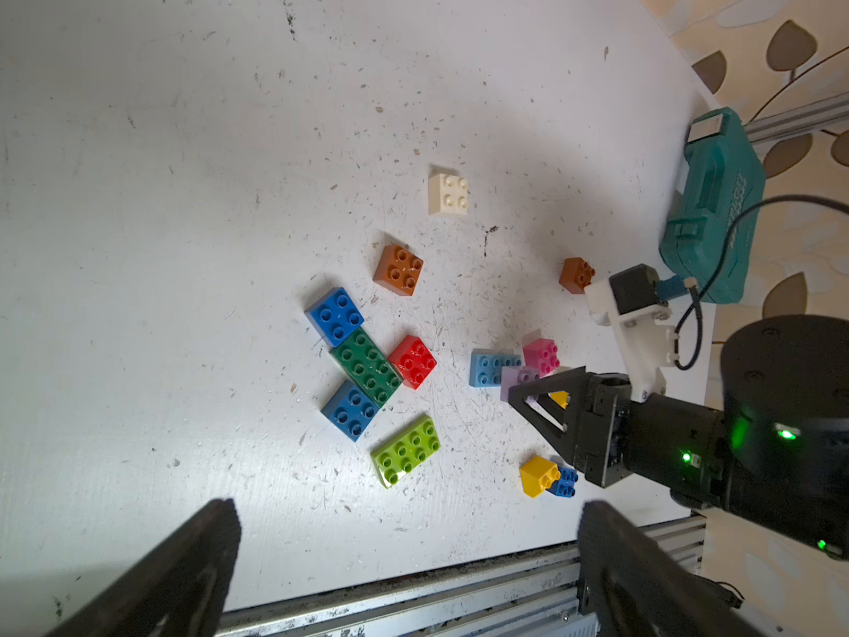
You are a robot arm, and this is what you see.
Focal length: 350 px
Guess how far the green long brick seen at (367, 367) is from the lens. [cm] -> 29.3 centimetres
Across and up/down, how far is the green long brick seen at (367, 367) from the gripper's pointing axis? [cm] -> Left: 3.4 centimetres; down: 7.8 centimetres
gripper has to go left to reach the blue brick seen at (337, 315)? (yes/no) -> Yes
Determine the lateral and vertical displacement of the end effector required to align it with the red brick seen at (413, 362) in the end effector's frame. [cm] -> Right: 0.4 centimetres; down: 8.2 centimetres
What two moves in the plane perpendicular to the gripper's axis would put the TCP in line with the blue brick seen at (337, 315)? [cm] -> Left: 5.4 centimetres; down: 3.1 centimetres
